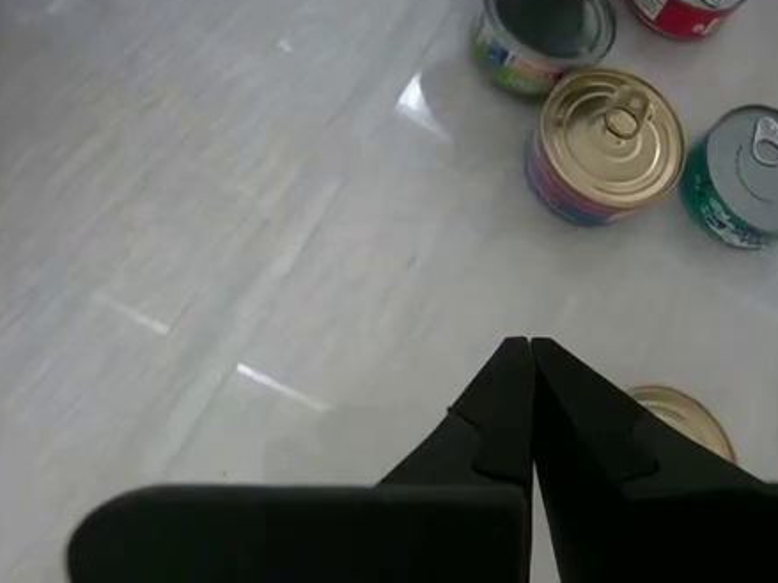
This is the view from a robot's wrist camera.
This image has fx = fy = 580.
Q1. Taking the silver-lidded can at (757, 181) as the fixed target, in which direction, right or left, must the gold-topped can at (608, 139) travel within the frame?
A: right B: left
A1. A

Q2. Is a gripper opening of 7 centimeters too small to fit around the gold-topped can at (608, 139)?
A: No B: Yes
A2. B

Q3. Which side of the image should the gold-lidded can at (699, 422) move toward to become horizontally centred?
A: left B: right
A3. A

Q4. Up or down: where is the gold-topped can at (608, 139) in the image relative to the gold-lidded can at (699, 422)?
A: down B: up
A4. B

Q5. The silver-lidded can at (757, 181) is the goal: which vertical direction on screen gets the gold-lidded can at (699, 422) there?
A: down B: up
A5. B

